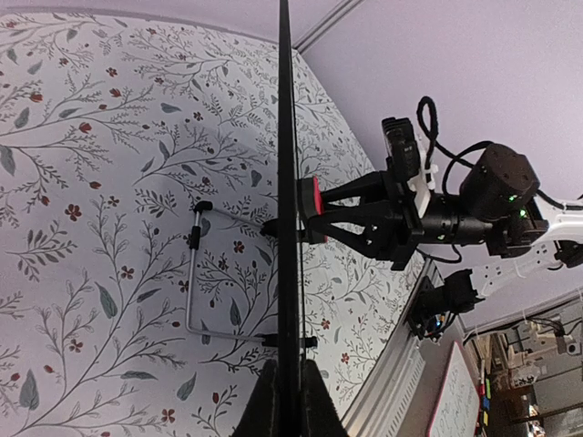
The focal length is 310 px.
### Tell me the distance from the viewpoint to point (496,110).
Its depth is about 24.3 in.

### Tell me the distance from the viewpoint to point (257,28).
Its depth is about 26.9 in.

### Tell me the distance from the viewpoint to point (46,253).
Its depth is about 8.5 in.

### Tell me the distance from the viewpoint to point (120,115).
Its depth is about 13.0 in.

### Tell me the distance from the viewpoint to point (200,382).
Its depth is about 10.4 in.

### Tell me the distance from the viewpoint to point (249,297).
Its depth is about 13.9 in.

